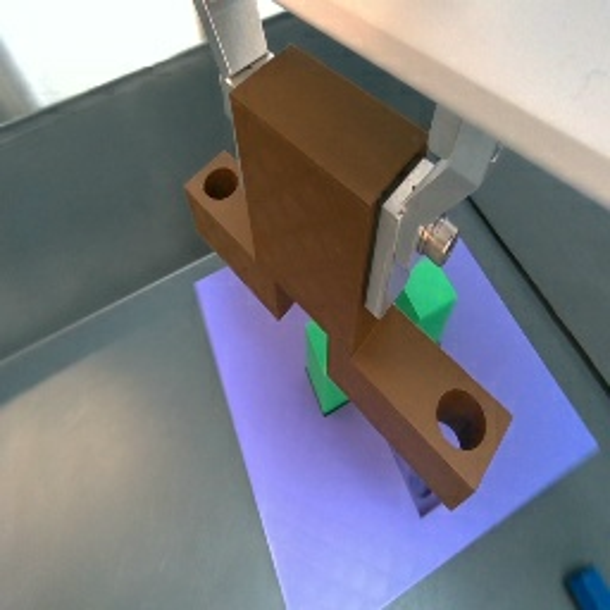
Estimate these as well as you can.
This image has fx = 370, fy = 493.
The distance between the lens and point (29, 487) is 31.7 centimeters.
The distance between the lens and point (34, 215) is 31.1 centimeters.
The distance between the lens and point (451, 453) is 14.3 centimeters.
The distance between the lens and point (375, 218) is 10.5 centimeters.
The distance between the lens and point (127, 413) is 33.9 centimeters.
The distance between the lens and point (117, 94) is 29.6 centimeters.
